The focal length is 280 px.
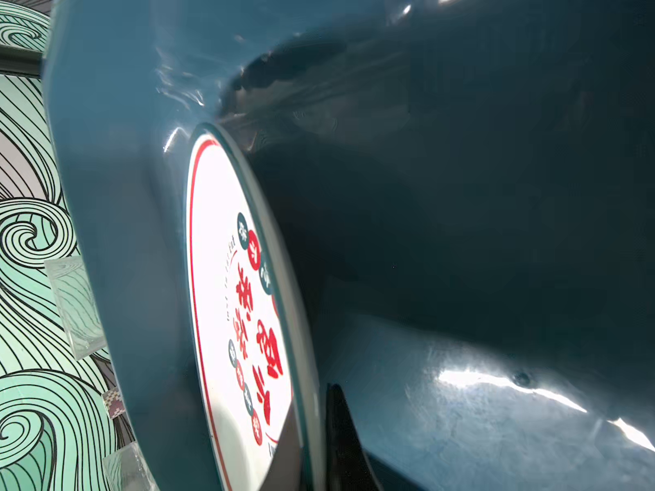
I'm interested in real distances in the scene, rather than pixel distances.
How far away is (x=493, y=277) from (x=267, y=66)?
111mm

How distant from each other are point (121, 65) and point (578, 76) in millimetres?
170

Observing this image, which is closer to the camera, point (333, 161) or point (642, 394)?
point (642, 394)

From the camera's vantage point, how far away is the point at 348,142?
0.105 m

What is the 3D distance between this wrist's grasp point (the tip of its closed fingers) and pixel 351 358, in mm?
43

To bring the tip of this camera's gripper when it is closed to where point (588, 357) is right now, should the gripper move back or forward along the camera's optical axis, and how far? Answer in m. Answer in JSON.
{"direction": "back", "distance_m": 0.018}

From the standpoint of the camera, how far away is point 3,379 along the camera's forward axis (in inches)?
17.31

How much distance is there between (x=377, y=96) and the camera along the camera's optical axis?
93 mm

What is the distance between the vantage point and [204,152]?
0.434 feet

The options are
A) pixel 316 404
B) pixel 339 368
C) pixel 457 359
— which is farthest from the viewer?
pixel 339 368

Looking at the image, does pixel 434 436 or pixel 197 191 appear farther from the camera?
pixel 197 191

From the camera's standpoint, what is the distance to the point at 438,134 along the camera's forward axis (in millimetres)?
85

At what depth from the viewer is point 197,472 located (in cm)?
18.7

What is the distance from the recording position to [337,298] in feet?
0.432

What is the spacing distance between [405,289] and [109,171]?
20.2cm

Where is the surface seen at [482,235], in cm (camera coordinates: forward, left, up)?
(8.6, -4.7, 0.3)

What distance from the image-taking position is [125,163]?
183mm

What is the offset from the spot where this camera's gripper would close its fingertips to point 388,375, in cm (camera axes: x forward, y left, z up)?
(2.8, -3.1, -0.4)

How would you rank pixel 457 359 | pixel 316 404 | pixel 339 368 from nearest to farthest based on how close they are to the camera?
1. pixel 316 404
2. pixel 457 359
3. pixel 339 368

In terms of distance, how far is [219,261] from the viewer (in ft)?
0.570

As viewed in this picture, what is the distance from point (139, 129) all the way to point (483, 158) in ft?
0.646

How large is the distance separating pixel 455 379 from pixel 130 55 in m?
0.183

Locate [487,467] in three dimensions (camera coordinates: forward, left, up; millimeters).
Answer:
(103, -57, -75)

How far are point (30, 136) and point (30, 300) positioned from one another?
267mm

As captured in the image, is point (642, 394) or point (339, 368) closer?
point (642, 394)

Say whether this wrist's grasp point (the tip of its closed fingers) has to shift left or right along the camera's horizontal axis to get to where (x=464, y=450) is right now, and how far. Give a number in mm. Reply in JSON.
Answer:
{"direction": "right", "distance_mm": 56}

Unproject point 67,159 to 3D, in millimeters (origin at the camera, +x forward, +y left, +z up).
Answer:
(166, 164, 51)
